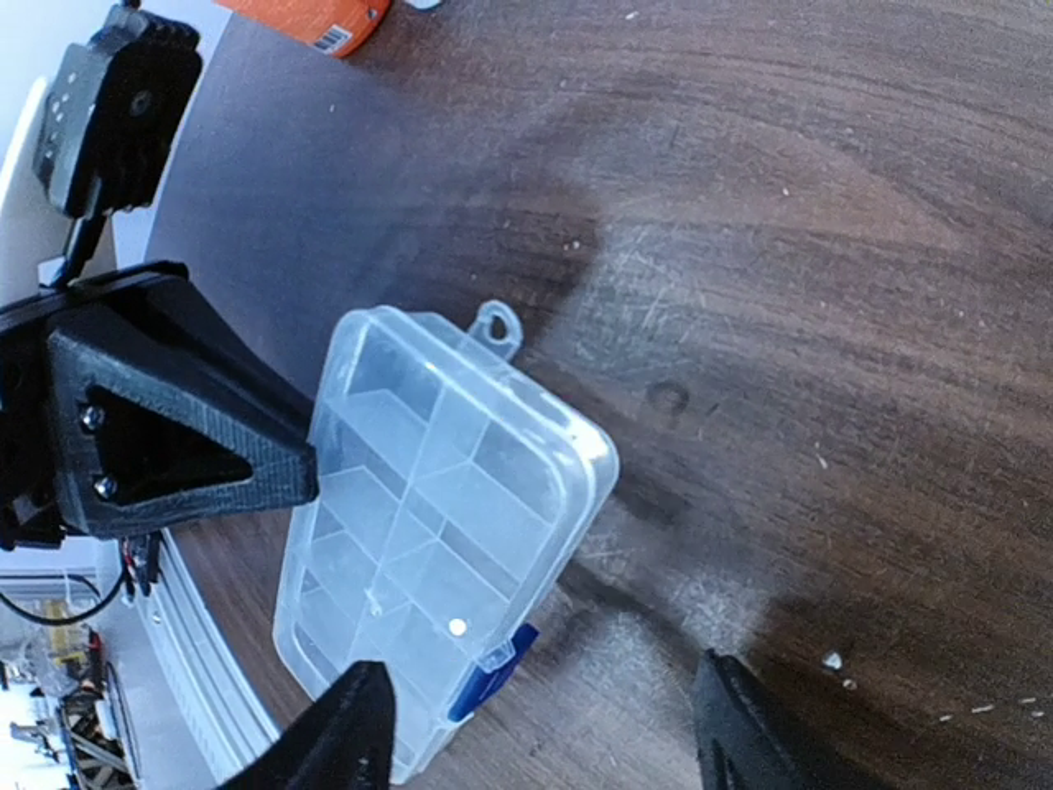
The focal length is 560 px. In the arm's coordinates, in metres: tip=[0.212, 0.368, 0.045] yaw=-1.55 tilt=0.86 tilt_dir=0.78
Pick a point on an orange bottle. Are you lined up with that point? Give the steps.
Orange bottle: at (334, 25)
Going straight down, the gripper lands at: (632, 648)
Error right in the picture ≈ -0.116 m
Error up in the picture ≈ 0.237 m
Picture right, in the arm's axes = (cos(yaw), sin(yaw)) = (cos(-1.55), sin(-1.55)) = (0.021, -1.000)
Picture up, in the arm's axes = (-sin(yaw), cos(yaw)) = (1.000, 0.021)
Move = error right × picture right + error up × picture up = -0.116 × (0.021, -1.000) + 0.237 × (1.000, 0.021) = (0.235, 0.121) m
Goal = tip + move = (0.212, 0.368) + (0.235, 0.121) = (0.447, 0.489) m
Distance to move = √(0.235² + 0.121²) = 0.264 m
Lined up (within 0.02 m)? 0.264 ≥ 0.02, so no
